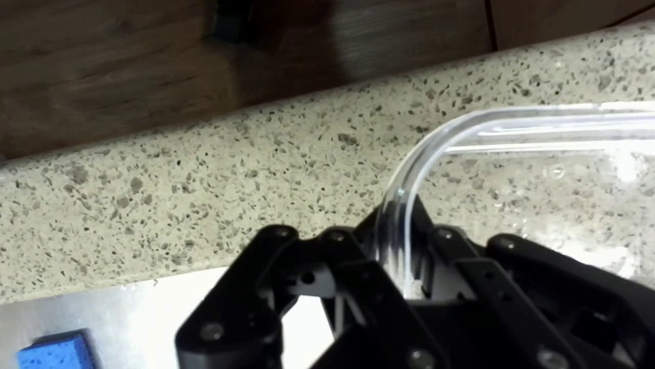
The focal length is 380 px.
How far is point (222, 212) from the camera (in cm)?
22.5
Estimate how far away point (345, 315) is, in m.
0.104
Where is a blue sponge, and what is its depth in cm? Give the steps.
Position in the image: (57, 353)
Opposite edges: (18, 351), (88, 351)
Span in the image = 88 - 18 = 70 px
True span ≈ 7.6 cm
Distance = focal length * true span / span in the image = 380 * 7.6 / 70 = 41.3 cm
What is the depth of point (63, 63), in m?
1.141
